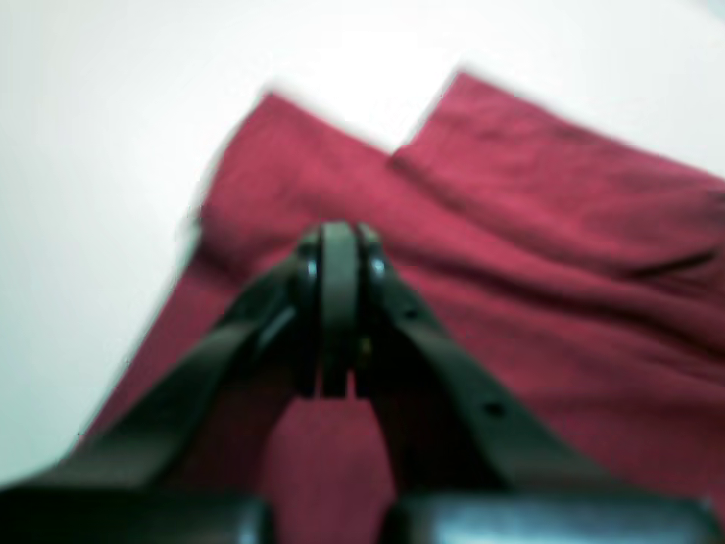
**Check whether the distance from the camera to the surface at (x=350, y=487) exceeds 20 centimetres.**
Nope

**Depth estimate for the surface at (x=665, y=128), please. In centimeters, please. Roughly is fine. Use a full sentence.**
From where the picture was taken, the surface at (x=665, y=128) is about 29 centimetres away.

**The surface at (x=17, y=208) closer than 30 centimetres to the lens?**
Yep

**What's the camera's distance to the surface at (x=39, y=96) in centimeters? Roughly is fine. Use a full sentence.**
The distance from the camera to the surface at (x=39, y=96) comes out to 20 centimetres.

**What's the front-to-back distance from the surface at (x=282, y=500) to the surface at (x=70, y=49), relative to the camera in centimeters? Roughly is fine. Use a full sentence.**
With the surface at (x=282, y=500) set to zero depth, the surface at (x=70, y=49) sits at 5 centimetres.

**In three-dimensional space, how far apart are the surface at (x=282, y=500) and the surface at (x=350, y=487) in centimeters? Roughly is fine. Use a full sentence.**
distance from the surface at (x=282, y=500) to the surface at (x=350, y=487) is roughly 3 centimetres

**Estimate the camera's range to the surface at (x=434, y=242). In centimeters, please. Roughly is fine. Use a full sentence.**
The camera is separated from the surface at (x=434, y=242) by 22 centimetres.

